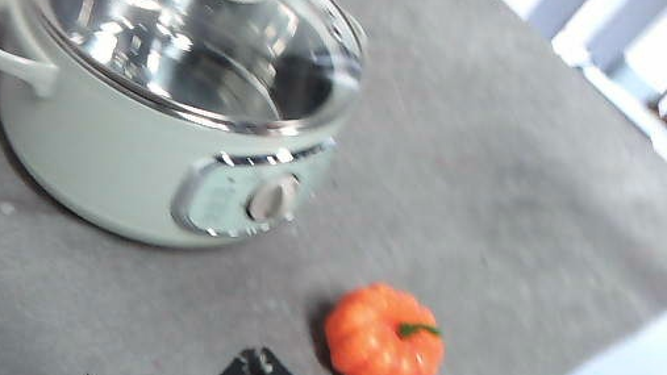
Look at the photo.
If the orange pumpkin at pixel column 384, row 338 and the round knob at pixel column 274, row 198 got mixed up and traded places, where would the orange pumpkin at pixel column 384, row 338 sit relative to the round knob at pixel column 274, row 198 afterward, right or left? left
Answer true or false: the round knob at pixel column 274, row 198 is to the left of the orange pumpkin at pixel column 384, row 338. true
